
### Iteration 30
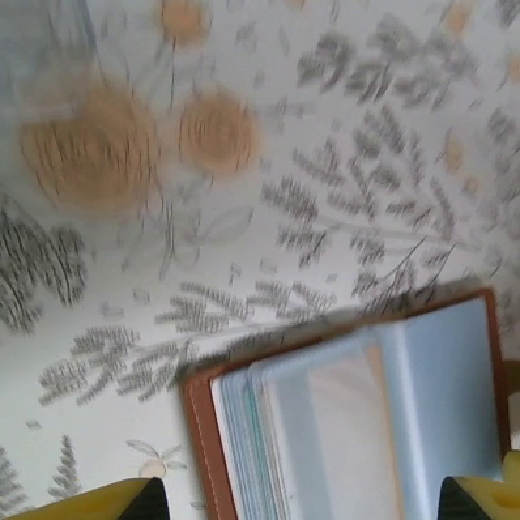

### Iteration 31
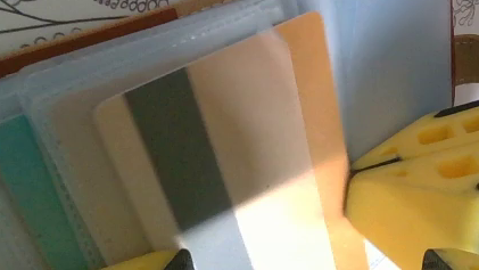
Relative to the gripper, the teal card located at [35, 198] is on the left.
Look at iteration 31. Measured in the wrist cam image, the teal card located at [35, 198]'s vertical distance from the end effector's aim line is 2.5 cm up.
